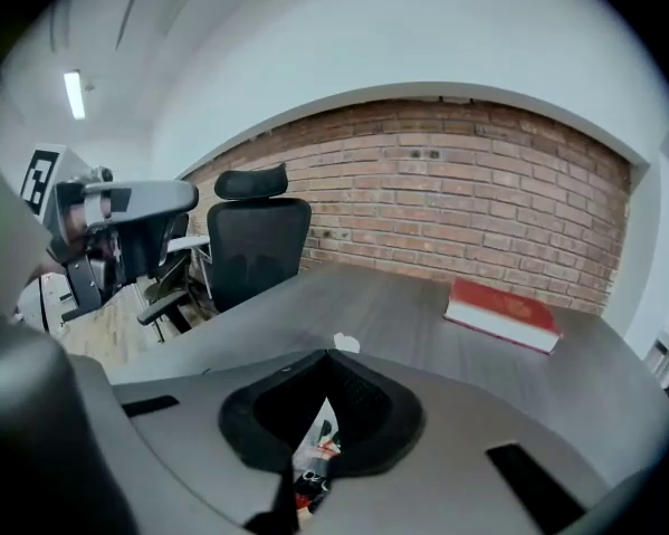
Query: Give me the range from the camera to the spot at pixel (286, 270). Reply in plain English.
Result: Roughly 28.2 inches.
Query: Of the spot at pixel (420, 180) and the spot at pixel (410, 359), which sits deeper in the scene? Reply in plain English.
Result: The spot at pixel (420, 180) is deeper.
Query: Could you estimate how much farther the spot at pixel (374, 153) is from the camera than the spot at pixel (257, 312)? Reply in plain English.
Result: Estimated 10.4 inches.
